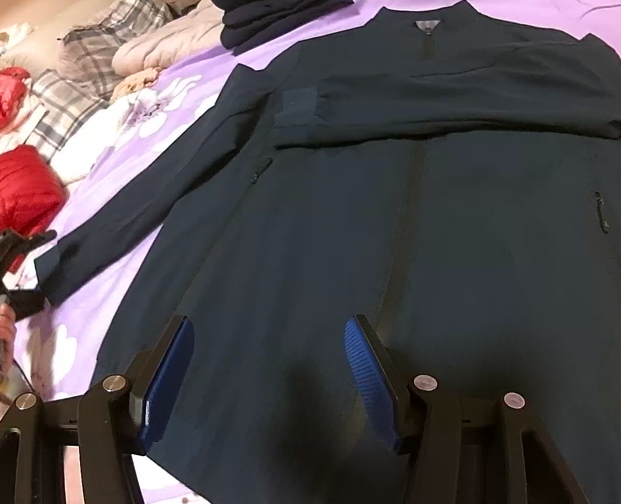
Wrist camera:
<question>Is pixel (185, 277) at a shallower depth than pixel (33, 140)? Yes or no?</question>
<answer>Yes</answer>
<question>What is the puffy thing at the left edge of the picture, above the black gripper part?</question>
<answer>A red, padded-looking piece of fabric</answer>
<question>Distance between the point at (429, 247) and pixel (33, 140) please
Report lengths in cm.</question>
<answer>99.0</answer>
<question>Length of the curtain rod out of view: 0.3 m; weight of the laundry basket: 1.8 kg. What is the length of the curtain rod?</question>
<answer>The curtain rod is 0.3 m long.</answer>
<question>what depth is the point at (429, 247) at
Report lengths in cm.</question>
<answer>20.9</answer>
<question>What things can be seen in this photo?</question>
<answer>A dark zip-up jacket, a purple floral sheet, folded dark clothes, plaid fabric, a puffy red item, other pale fabrics and parts of grippers are in view.</answer>
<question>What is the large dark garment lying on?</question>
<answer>It is lying on a purple and white sheet with a flower pattern.</answer>
